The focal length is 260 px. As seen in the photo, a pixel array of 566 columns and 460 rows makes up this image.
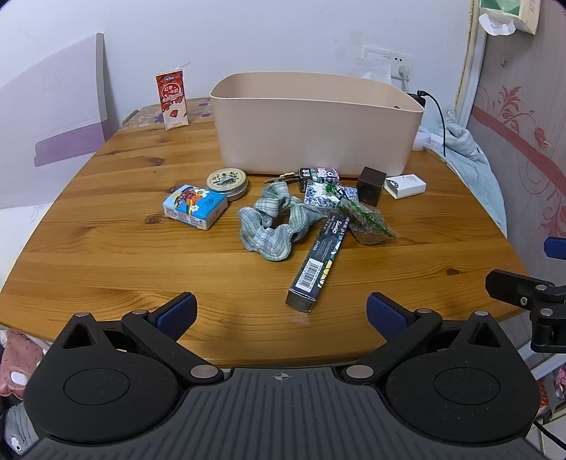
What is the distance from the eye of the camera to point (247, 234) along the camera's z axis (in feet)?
0.870

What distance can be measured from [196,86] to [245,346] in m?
0.755

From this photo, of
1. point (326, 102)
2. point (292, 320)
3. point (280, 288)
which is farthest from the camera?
point (326, 102)

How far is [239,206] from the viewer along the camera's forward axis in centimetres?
32.3

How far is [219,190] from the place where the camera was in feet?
1.032

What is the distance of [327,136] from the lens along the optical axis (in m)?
0.310

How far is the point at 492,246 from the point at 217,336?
36.0 cm

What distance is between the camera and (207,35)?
573 mm

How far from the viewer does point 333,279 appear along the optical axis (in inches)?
9.76

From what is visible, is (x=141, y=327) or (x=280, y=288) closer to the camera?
(x=141, y=327)

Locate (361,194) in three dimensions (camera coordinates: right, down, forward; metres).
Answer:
(0.102, -0.049, 0.327)

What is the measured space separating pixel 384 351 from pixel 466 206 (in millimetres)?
383

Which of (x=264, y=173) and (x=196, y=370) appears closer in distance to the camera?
(x=196, y=370)

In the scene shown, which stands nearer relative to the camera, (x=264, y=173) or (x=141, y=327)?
(x=141, y=327)

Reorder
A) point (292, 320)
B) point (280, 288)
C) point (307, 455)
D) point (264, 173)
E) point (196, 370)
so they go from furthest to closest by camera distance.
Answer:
point (264, 173), point (280, 288), point (292, 320), point (196, 370), point (307, 455)

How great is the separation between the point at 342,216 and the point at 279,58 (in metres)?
0.612

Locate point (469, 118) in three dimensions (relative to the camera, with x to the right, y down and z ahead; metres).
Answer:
(0.671, -0.409, 0.706)

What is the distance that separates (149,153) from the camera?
0.439 metres

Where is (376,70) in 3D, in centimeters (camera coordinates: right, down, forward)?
(24.9, -42.8, 57.2)

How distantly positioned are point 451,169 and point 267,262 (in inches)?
15.92

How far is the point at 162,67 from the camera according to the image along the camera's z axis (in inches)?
24.35

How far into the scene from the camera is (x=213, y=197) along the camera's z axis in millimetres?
301

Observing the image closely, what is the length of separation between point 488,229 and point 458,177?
0.472ft
